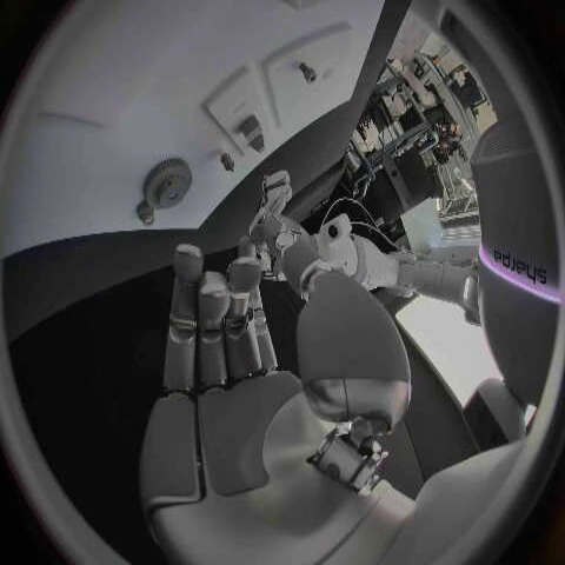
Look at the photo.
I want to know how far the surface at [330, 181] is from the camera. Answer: 36.8 inches
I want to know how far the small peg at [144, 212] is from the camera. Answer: 5.7 inches
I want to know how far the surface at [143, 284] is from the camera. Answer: 21.7 inches
